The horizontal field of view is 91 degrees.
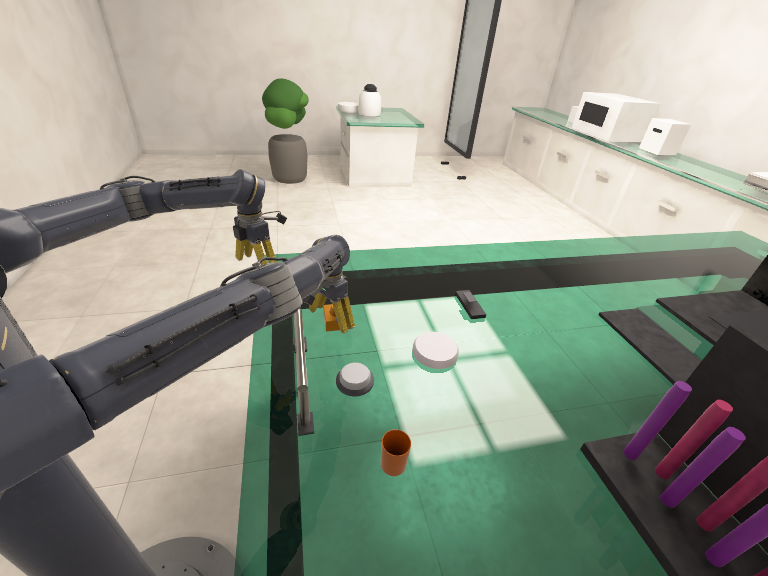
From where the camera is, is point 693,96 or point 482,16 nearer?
point 693,96

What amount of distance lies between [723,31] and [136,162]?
21.390 feet

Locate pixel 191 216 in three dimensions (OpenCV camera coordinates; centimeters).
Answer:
(-187.8, -69.8, 365.8)

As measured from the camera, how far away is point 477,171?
550.1cm

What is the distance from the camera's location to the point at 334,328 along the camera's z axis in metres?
1.247

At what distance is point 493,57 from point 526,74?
62.2 centimetres

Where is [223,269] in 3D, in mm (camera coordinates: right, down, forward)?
(-1259, -145, 2941)

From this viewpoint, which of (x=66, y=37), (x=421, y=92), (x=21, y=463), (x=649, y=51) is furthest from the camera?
(x=421, y=92)

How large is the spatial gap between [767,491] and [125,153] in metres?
5.848

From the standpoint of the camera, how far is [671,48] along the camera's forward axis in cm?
397.1

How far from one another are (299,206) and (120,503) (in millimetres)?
3069

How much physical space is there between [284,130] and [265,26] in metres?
1.213

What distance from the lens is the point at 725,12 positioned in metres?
3.468

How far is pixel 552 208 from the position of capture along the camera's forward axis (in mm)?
4496

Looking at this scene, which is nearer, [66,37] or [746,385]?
[746,385]

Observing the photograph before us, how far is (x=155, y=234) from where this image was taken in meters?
3.320

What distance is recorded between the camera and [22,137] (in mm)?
2818

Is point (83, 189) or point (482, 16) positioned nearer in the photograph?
point (83, 189)

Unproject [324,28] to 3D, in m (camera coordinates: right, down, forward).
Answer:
(-0.754, -3.288, 4.752)

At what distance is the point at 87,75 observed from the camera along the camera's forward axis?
3821 mm

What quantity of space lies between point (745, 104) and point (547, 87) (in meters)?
2.929

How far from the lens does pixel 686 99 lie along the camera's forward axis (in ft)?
12.665

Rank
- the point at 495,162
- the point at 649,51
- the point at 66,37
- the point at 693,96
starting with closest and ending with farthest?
the point at 66,37 → the point at 693,96 → the point at 649,51 → the point at 495,162
